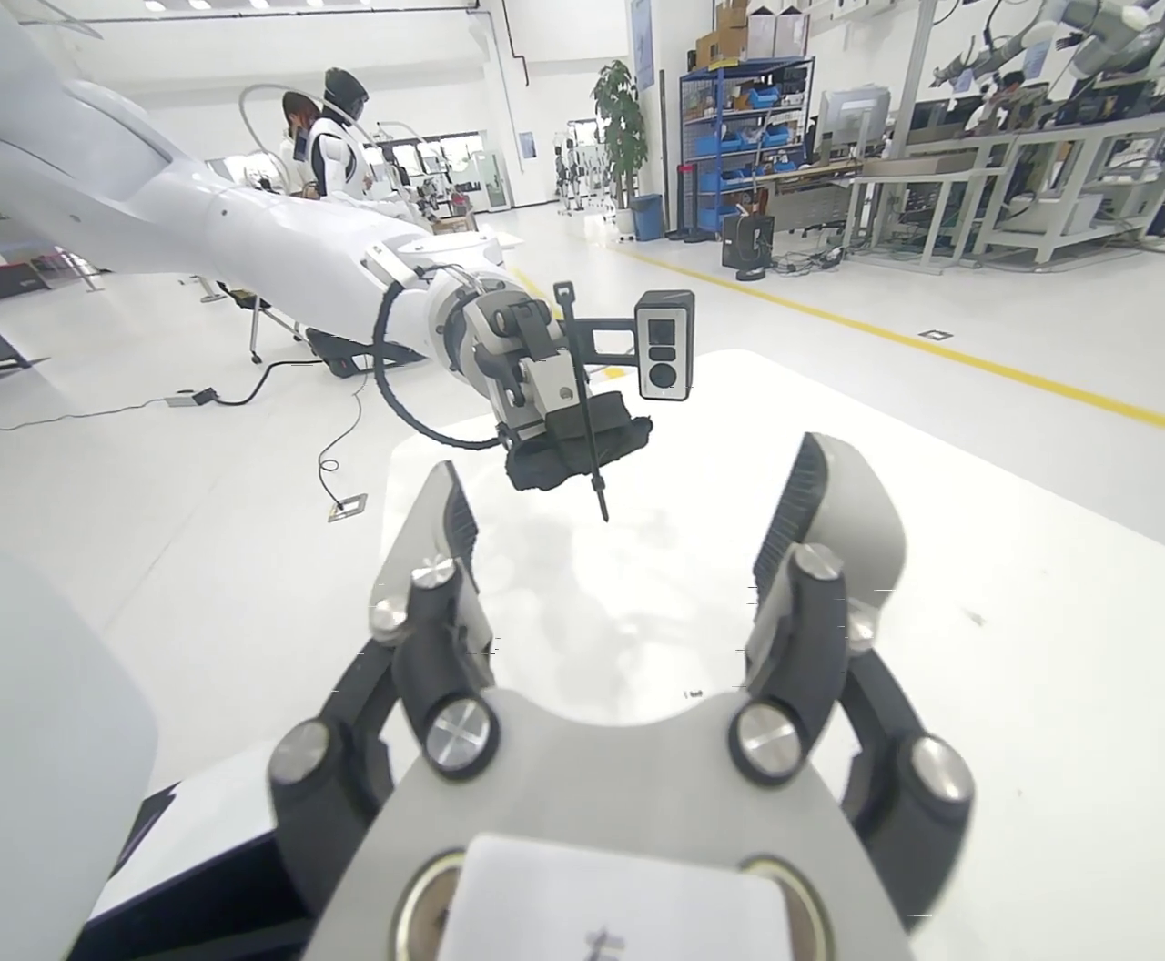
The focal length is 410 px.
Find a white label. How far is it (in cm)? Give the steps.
Pixel: (528, 899)
Opposite edges: (454, 897), (783, 897)
Size in pixels = 783 - 454 = 329 px
True size ~ 3.4 cm
Distance from the camera = focal length * true size / size in pixels = 410 * 3.4 / 329 = 4.2 cm
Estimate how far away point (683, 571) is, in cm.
34.3
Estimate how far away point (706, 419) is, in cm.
53.7
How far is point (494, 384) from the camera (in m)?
0.205
